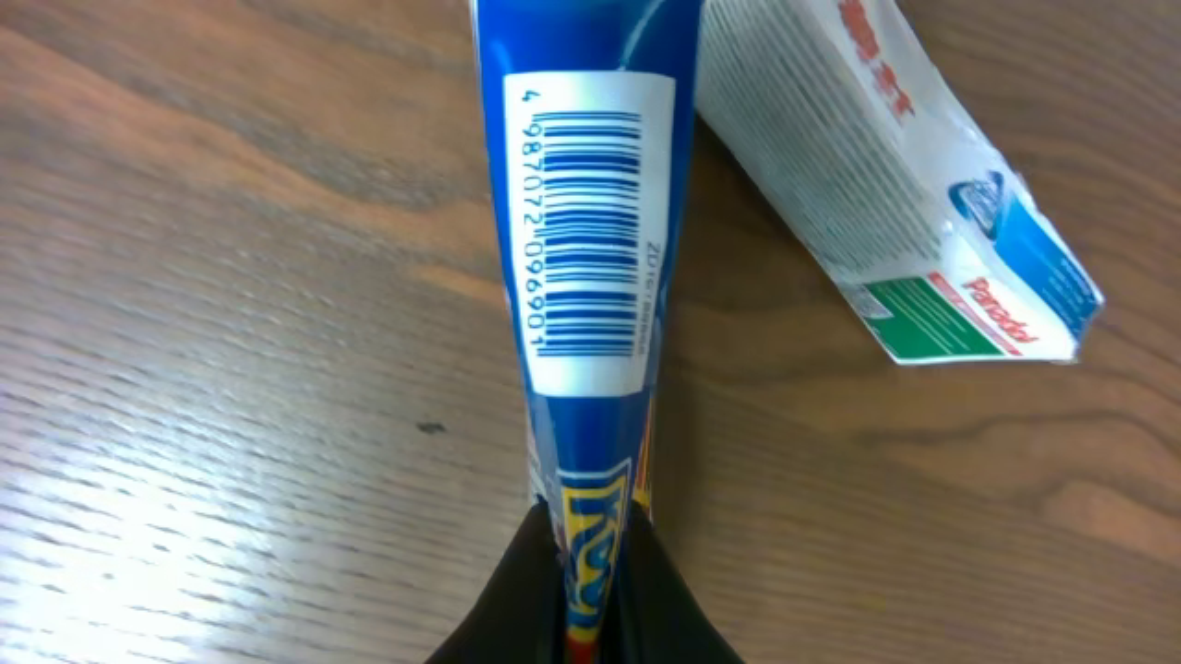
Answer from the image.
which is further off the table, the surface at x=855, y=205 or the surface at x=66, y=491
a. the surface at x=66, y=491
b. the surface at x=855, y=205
b.
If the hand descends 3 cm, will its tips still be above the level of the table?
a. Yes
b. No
a.
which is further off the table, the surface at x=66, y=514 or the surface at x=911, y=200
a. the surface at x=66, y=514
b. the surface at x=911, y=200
b.
